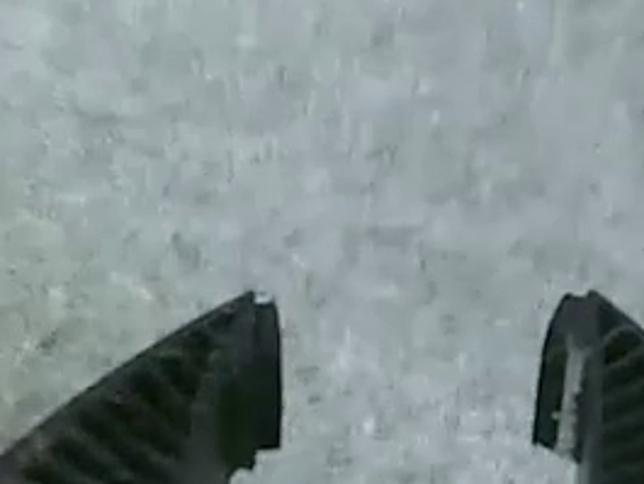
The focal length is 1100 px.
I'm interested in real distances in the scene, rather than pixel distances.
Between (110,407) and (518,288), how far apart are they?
0.425 feet

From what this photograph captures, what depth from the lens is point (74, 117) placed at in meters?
0.232

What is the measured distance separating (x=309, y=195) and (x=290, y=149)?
0.010 metres

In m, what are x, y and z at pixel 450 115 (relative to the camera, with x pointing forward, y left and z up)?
(0.225, -0.027, 0.026)

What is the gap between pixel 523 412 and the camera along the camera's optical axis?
230 mm

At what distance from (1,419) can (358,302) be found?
0.262 feet

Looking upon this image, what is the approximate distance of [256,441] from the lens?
0.436 feet

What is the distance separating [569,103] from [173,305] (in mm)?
92

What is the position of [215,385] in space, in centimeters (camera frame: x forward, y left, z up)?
(12.0, 1.1, -1.5)

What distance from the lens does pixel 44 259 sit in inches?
9.26

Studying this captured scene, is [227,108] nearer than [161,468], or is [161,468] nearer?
[161,468]

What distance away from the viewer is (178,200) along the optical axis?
0.231m

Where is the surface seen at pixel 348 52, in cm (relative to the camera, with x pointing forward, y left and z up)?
(22.5, -0.5, 3.9)

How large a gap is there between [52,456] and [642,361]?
0.062m

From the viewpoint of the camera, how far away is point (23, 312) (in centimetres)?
23.7

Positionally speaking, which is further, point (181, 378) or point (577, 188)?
point (577, 188)

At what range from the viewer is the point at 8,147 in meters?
0.234

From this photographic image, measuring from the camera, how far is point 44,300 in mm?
236

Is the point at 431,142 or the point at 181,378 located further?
the point at 431,142

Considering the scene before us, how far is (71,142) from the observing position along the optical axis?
232mm
